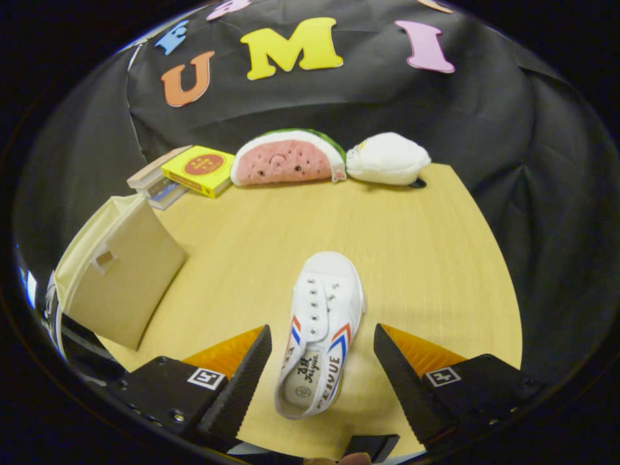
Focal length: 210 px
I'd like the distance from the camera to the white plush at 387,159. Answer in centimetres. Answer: approx. 38.0 centimetres
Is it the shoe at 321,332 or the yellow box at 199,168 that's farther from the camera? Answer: the yellow box
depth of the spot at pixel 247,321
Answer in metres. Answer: approx. 0.237 metres
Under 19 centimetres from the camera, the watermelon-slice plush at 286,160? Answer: no
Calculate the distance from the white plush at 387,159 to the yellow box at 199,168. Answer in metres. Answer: approx. 0.516 metres
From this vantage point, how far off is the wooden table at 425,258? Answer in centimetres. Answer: approx. 27.3 centimetres
